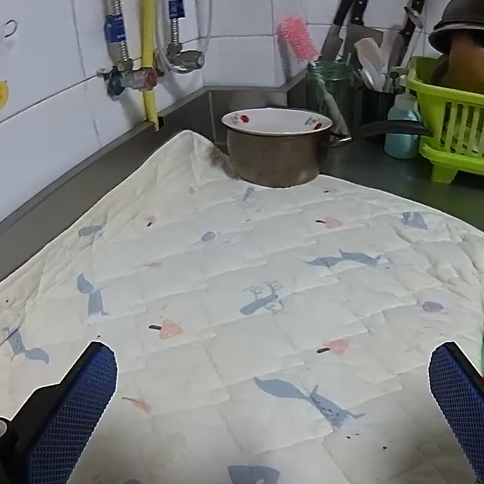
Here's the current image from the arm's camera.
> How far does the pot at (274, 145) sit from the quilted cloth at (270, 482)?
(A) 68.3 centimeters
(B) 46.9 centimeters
B
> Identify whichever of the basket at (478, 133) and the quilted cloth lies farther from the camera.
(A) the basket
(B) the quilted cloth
A
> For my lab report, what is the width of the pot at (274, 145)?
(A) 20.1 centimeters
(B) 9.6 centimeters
A
